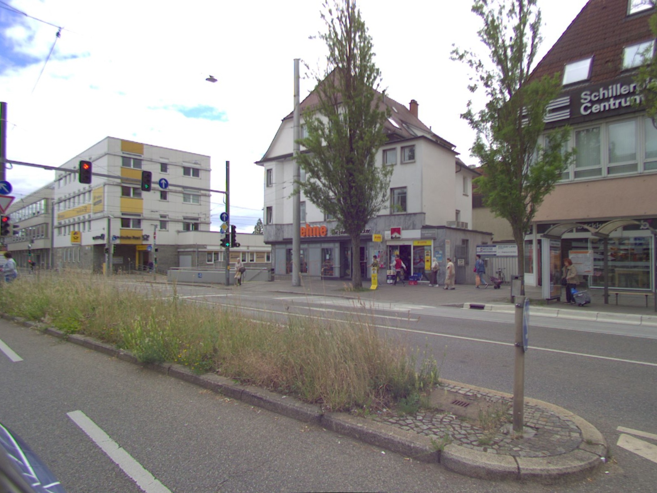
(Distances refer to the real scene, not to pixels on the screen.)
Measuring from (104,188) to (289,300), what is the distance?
1537 inches

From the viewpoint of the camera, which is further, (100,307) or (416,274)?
(416,274)

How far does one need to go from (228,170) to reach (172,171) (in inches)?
1123

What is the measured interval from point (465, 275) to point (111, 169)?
40.5 metres

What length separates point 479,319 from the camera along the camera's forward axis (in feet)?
35.7

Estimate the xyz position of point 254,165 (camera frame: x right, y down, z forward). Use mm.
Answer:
(-5969, -6431, 33570)

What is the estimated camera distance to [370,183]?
20619 mm

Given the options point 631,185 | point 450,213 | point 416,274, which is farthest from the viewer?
point 450,213

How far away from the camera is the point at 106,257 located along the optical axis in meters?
46.0

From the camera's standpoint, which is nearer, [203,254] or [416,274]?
[416,274]

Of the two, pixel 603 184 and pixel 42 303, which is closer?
pixel 42 303

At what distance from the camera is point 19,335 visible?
26.9ft

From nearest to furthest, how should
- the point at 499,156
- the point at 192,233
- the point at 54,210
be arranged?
the point at 499,156
the point at 192,233
the point at 54,210

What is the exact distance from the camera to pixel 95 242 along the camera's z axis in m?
48.7

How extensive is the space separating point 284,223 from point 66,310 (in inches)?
938

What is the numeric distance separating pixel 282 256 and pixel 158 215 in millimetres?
24809

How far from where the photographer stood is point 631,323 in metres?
10.3

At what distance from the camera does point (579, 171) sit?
17570 millimetres

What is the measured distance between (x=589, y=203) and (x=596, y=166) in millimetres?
1555

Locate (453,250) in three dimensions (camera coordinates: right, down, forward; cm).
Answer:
(718, 22, 2325)

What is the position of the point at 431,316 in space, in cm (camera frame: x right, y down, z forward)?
(280, 186, 1107)

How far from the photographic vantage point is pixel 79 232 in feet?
178

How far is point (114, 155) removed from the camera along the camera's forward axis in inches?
1841
